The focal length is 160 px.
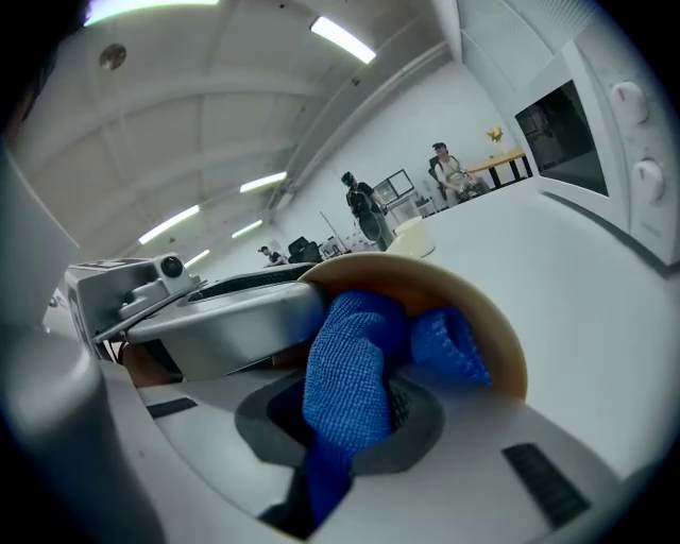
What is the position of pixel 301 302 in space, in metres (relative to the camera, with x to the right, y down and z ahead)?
(-0.017, 0.011, 0.062)

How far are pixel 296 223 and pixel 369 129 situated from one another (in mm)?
4100

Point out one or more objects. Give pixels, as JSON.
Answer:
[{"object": "bowl", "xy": [474, 308]}, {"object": "blue cloth", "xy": [351, 372]}]

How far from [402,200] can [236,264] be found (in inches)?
216.55

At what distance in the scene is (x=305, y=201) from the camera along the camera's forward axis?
196.41 inches

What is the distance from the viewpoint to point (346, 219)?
450.0 cm

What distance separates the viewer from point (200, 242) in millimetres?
4228

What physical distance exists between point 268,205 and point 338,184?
107.13 inches

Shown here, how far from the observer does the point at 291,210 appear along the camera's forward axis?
5.65 meters

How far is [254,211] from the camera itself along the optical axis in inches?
203.63

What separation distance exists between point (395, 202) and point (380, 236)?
3.515ft

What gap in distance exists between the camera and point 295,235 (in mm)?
6253

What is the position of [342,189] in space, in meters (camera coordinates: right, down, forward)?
(-0.063, -2.243, 4.015)

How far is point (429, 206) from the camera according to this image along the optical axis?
2776mm

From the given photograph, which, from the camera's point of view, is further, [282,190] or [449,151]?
[282,190]

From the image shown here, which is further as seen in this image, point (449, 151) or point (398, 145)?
point (398, 145)

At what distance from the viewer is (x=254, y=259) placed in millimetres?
5393

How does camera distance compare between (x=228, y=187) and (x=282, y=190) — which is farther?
(x=282, y=190)
